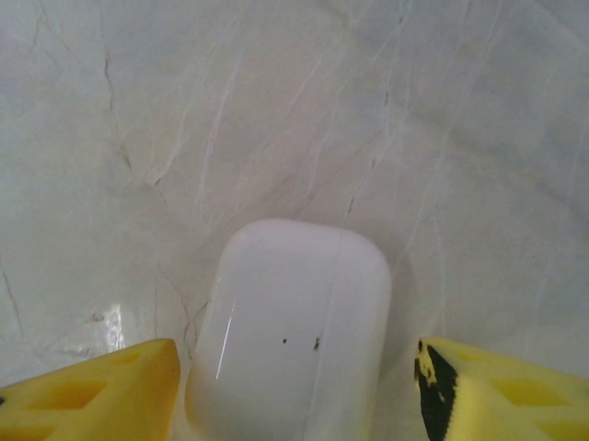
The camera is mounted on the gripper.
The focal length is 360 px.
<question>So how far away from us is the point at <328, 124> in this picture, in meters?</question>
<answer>Approx. 0.117 m</answer>
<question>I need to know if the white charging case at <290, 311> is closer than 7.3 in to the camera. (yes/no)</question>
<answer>Yes</answer>
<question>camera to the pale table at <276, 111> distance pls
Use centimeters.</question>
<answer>Approx. 12.0 cm</answer>
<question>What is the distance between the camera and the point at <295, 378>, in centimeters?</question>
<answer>Approx. 7.8 cm</answer>
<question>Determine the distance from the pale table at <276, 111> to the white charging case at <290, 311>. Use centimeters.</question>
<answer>Approx. 6.9 cm</answer>
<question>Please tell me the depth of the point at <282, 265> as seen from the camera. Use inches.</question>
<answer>Approx. 3.4 in</answer>
